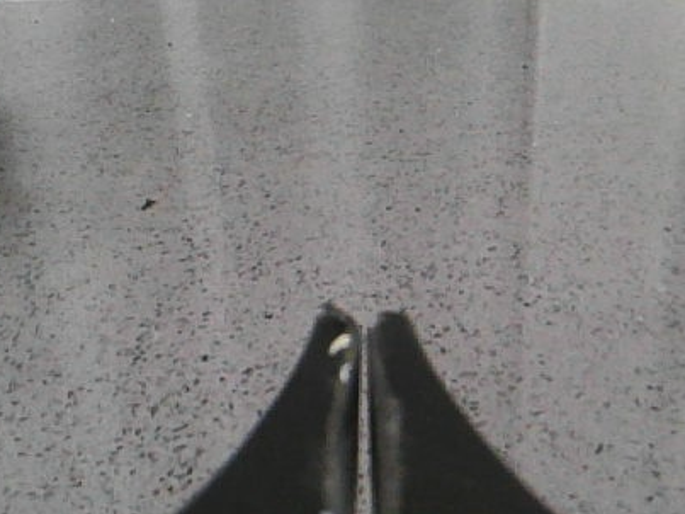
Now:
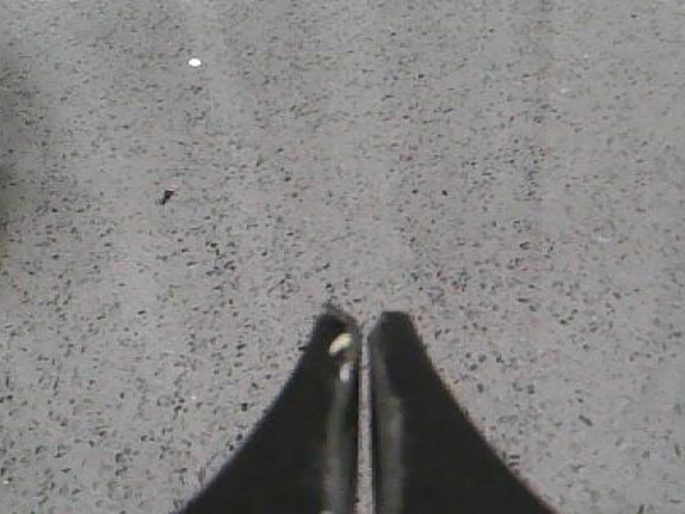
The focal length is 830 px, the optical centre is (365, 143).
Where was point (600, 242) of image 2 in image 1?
[566, 249]
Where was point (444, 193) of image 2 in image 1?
[417, 210]
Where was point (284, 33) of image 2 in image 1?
[275, 98]
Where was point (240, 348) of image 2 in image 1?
[206, 314]
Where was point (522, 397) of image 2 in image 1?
[484, 358]
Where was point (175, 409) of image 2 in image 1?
[135, 358]
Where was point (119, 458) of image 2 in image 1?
[71, 395]
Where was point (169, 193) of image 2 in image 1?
[150, 202]
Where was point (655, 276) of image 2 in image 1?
[618, 274]
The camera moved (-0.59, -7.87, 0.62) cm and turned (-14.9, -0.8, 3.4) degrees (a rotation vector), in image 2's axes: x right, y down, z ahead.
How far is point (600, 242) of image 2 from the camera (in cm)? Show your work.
In image 1: (566, 249)
Lens distortion: small
Without the rotation = (566, 249) rotated by (14.9, 0.8, -3.4) degrees = (578, 19)
Parallax in y = 19 − 242 = -223 px
Pixels from centre = 19 − 143 = -124 px
Depth = (focal length × move down − pixels from centre × move ahead) ÷ parallax = (830 × (-7.87) − (-124) × 0.62) ÷ (-223) = (-6532.1 − (-76.88)) ÷ (-223) = -6455.22 ÷ (-223) = 28.9 cm
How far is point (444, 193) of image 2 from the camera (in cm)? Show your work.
In image 1: (417, 210)
Lens distortion: small
Without the rotation = (417, 210) rotated by (14.9, 0.8, -3.4) degrees = (427, -11)
Parallax in y = -11 − 193 = -204 px
Pixels from centre = -11 − 143 = -154 px
Depth = (focal length × move down − pixels from centre × move ahead) ÷ parallax = (830 × (-7.87) − (-154) × 0.62) ÷ (-204) = (-6532.1 − (-95.48)) ÷ (-204) = -6436.62 ÷ (-204) = 31.6 cm
